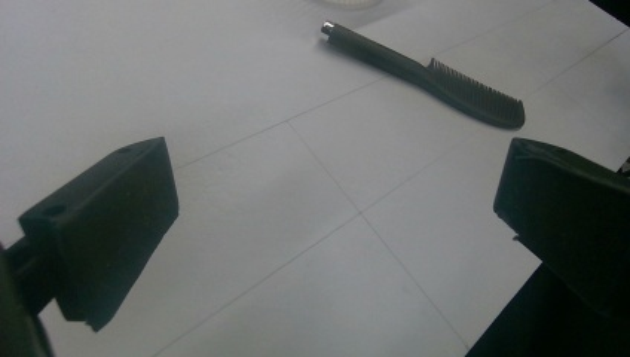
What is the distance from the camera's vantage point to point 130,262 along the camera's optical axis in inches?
2.72

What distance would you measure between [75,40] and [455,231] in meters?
0.327

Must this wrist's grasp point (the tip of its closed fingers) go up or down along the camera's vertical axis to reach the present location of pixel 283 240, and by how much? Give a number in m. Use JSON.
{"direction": "down", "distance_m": 0.044}

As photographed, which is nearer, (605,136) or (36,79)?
(36,79)

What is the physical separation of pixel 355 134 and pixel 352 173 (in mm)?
38

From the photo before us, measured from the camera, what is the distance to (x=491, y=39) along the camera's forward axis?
0.380 metres

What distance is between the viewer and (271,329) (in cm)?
18.1

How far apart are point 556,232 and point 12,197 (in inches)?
10.07

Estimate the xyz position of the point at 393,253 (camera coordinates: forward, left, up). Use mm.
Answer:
(220, -53, -51)

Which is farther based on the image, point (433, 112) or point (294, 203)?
point (433, 112)

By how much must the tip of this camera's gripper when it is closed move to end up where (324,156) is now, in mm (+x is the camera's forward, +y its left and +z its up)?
(139, -3, 12)

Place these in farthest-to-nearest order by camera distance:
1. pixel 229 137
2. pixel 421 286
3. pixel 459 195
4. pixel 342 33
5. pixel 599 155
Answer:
pixel 599 155 > pixel 342 33 > pixel 459 195 > pixel 229 137 > pixel 421 286

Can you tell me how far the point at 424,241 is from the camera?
0.230m

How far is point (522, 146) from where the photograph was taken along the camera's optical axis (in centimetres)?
8.0

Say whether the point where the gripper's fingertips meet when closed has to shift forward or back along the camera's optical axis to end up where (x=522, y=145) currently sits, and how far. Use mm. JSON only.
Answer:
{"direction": "back", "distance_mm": 27}

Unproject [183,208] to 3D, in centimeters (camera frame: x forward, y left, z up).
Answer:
(20.4, 8.3, -1.9)

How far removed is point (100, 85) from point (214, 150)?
0.326 ft

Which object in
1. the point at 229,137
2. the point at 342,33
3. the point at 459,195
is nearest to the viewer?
the point at 229,137

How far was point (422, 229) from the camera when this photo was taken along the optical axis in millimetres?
235

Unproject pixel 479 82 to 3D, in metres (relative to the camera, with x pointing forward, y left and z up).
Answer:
(0.327, -0.167, 0.098)

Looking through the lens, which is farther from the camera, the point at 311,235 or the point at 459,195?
the point at 459,195

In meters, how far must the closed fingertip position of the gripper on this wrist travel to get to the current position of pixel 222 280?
0.119

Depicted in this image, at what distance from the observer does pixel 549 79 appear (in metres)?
0.365

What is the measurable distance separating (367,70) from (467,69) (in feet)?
0.388

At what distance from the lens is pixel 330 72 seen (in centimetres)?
29.4

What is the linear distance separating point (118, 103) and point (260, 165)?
0.369 feet

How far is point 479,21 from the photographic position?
39.4 cm
